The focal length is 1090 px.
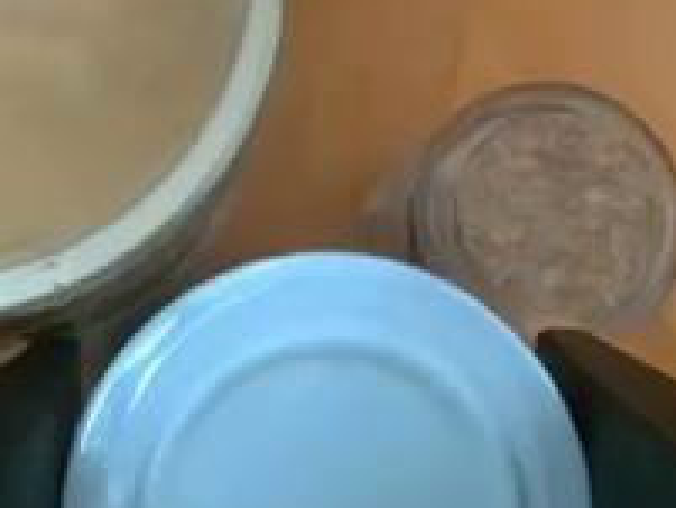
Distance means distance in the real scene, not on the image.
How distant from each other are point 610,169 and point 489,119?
0.019 m

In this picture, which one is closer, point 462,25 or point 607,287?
point 607,287

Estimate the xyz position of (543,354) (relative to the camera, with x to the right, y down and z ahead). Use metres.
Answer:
(0.019, 0.009, 0.106)

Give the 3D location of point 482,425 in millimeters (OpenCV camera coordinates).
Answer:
(12, 14, 94)

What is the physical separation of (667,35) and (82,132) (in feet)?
0.526

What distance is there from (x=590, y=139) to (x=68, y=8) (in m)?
0.092

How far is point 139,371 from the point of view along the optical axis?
0.092 meters

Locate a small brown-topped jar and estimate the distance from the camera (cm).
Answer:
[553,203], 15.9 cm

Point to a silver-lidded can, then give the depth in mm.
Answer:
(324, 506), 92 mm

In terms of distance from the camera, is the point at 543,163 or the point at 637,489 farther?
the point at 543,163

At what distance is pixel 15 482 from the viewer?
0.078 m

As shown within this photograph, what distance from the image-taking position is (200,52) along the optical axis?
0.092 meters

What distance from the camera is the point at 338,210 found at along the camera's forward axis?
20.5cm

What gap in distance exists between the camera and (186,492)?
9.1 centimetres

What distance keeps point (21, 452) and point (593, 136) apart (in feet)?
0.352

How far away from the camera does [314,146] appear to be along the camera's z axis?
206 millimetres

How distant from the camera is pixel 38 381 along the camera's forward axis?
91mm

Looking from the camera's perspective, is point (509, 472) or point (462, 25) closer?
point (509, 472)

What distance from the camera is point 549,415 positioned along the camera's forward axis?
0.096 m
